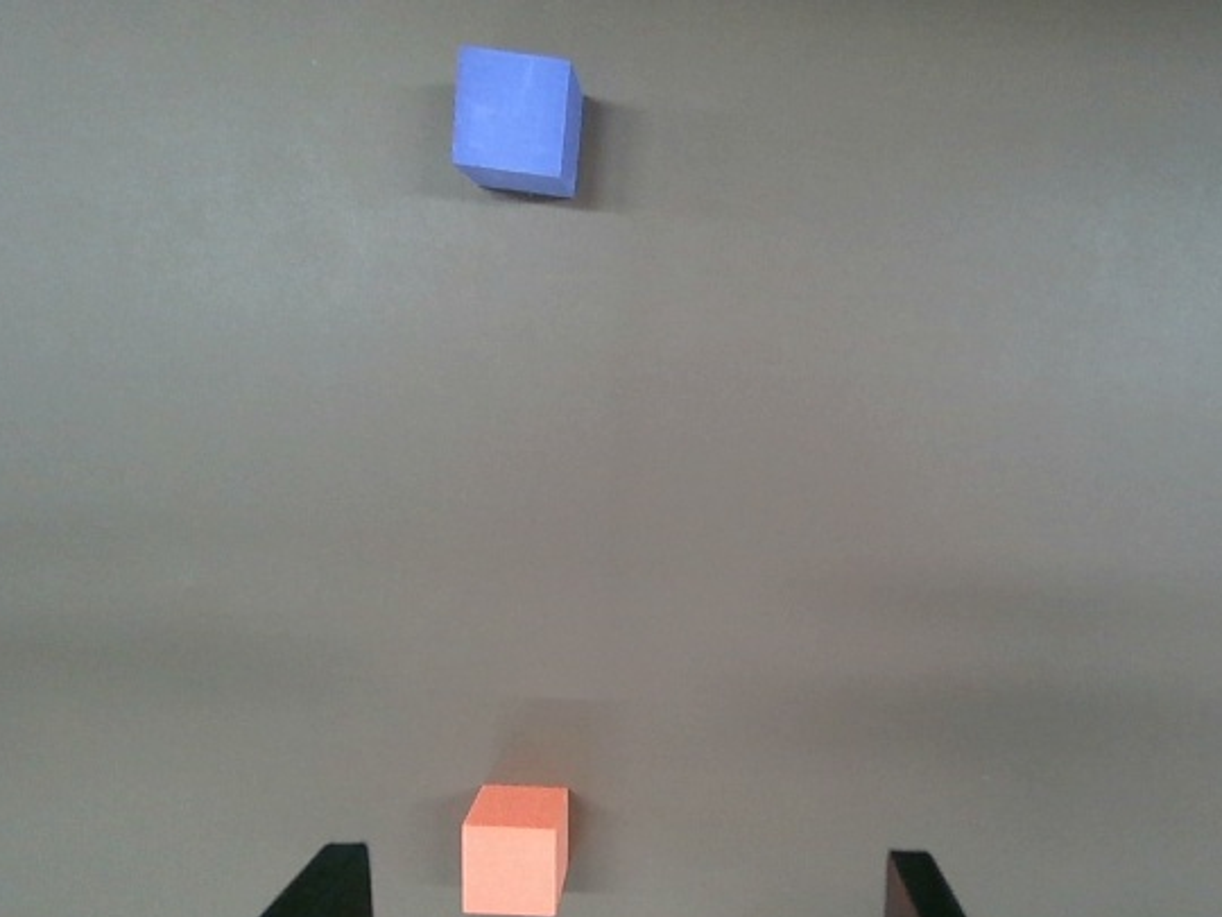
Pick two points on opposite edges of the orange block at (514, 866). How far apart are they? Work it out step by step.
Real span ~ 8.5 cm
Endpoints: (514, 784), (514, 915)
Apparent span = 915 - 784 = 131 px
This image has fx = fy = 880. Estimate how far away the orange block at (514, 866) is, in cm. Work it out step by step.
Depth = focal length * real span / apparent span = 880 * 8.5 / 131 = 57.1 cm
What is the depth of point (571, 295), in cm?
54.4
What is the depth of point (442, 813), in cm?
61.6
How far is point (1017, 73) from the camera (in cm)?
52.3
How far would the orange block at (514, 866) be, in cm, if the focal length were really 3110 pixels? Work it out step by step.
Depth = focal length * real span / apparent span = 3110 * 8.5 / 131 = 201.8 cm
